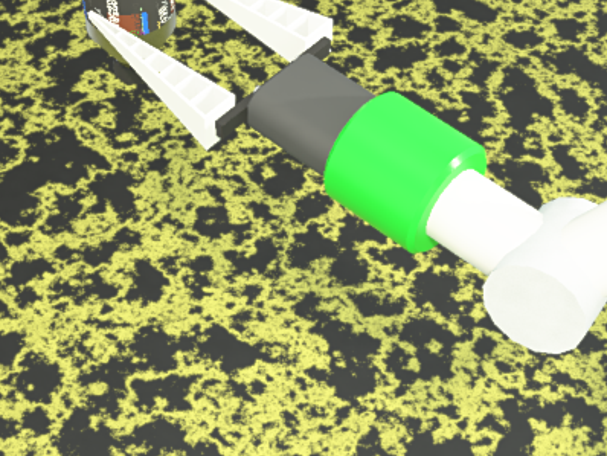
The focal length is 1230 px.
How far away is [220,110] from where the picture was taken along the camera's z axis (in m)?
0.695

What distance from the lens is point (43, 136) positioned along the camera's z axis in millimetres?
2681

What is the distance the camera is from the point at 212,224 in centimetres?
250.0

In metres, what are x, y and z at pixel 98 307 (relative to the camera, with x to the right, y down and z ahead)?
(-0.388, 0.150, 2.324)

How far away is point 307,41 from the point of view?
2.391 feet

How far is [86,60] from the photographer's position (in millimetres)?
2888

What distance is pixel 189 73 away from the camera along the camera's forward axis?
2.344ft

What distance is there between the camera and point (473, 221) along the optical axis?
643 mm

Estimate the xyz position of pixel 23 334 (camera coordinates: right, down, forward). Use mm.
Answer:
(-517, 197, 2267)

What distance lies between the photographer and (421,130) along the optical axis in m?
0.657

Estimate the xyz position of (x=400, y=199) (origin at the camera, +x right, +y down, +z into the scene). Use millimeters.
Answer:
(51, -15, 648)

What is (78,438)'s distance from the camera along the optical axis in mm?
2103
